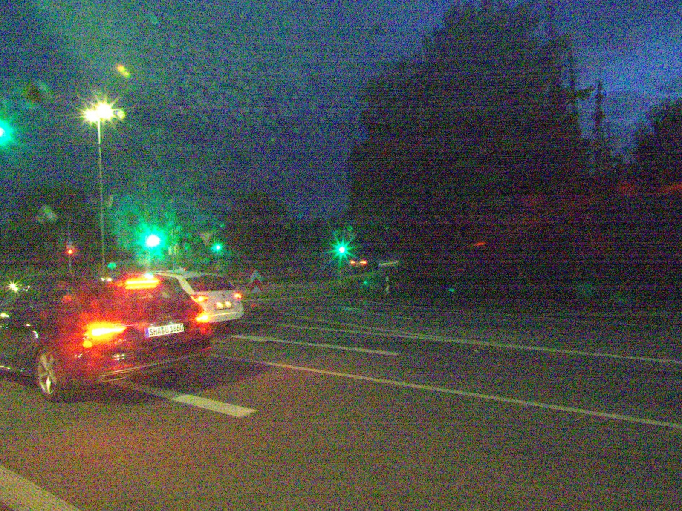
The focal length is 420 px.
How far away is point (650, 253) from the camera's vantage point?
1442cm

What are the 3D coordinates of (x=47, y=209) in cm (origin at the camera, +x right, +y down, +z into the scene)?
(-3387, -513, 4942)

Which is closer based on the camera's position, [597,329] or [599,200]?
[597,329]

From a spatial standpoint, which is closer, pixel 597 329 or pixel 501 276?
pixel 597 329

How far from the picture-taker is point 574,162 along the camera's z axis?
622 inches

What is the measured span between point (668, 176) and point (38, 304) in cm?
2182

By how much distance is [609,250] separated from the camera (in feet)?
50.4

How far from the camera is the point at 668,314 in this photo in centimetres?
1105

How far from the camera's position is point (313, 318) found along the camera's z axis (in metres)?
12.4

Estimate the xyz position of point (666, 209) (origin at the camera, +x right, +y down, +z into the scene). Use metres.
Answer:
(11.63, -1.58, 14.67)

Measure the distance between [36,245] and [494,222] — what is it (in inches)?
2428

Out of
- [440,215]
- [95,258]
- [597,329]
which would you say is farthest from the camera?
[95,258]

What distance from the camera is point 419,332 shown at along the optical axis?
9731 millimetres

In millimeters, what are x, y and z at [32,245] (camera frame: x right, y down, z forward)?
(-40859, -1291, 56530)

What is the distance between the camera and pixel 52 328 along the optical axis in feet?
15.6

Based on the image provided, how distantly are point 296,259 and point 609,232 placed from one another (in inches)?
2248

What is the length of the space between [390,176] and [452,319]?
40.5ft

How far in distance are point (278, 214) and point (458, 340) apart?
61.2 m

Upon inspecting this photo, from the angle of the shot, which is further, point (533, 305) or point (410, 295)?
point (410, 295)

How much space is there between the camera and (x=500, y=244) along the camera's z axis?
1816cm

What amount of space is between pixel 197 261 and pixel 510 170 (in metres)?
43.3

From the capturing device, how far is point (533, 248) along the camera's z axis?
1724 cm

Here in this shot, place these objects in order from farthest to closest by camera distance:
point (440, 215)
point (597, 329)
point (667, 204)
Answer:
point (440, 215)
point (667, 204)
point (597, 329)
